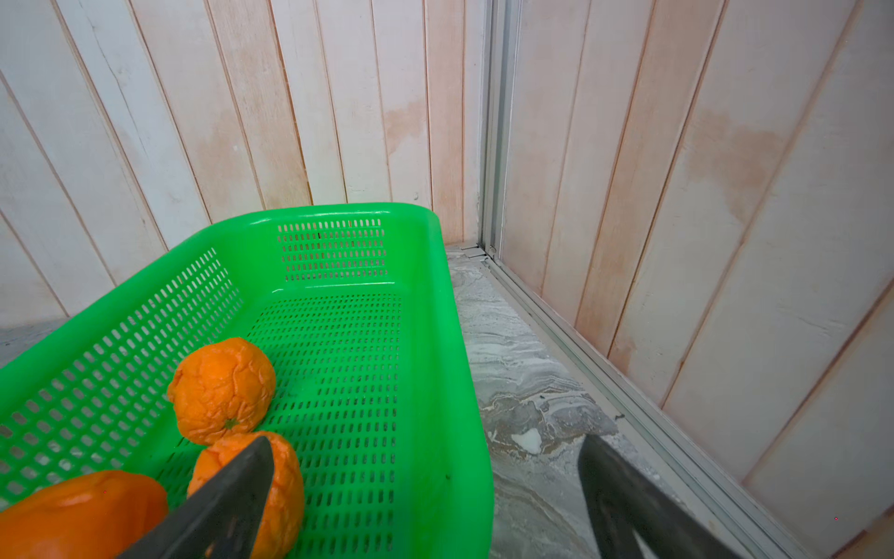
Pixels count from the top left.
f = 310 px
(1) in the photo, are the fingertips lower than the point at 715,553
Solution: no
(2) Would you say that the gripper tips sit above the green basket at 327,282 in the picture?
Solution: no
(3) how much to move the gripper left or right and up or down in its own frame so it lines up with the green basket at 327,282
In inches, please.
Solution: 5.1in to the left; 3.7in down
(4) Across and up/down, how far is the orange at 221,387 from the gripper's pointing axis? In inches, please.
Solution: 5.4in to the left; 2.6in down
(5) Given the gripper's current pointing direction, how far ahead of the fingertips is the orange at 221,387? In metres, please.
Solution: 0.090m
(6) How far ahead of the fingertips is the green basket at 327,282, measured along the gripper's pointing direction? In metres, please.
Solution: 0.284m
